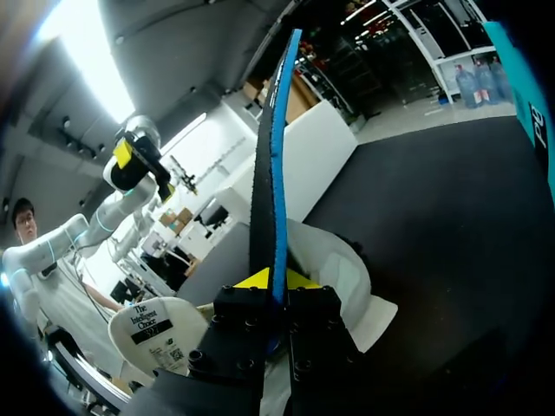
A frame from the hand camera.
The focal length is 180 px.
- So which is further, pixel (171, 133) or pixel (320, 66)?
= pixel (171, 133)
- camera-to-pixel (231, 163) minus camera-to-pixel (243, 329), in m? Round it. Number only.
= 4.3
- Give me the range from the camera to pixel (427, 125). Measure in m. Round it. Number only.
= 1.5
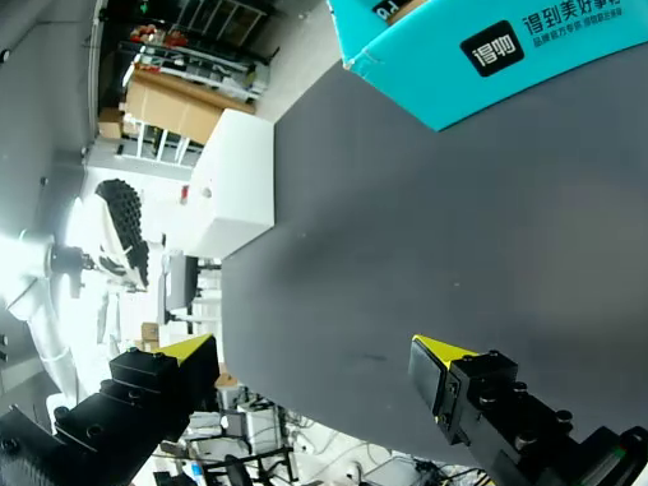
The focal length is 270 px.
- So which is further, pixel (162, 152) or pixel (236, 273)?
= pixel (162, 152)
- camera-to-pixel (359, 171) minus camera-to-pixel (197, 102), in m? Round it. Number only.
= -2.4
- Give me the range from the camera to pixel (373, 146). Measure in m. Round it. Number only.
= 0.4
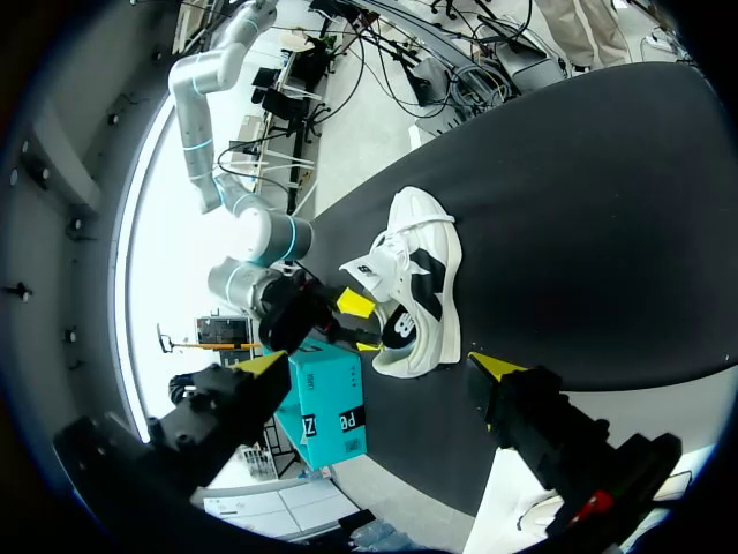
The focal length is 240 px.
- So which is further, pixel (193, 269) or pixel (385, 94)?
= pixel (193, 269)
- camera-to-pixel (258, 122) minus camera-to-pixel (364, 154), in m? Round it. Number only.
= 1.1
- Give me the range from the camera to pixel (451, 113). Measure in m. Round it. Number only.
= 0.9
